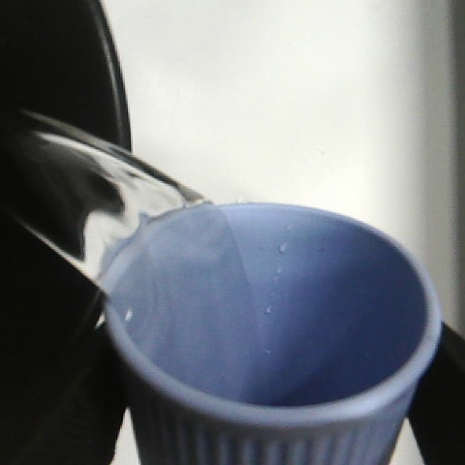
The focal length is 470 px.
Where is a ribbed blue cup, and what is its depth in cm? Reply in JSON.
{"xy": [298, 378], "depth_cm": 15.2}
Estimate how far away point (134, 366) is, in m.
0.086
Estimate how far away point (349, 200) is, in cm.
33.4
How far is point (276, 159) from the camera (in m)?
0.349
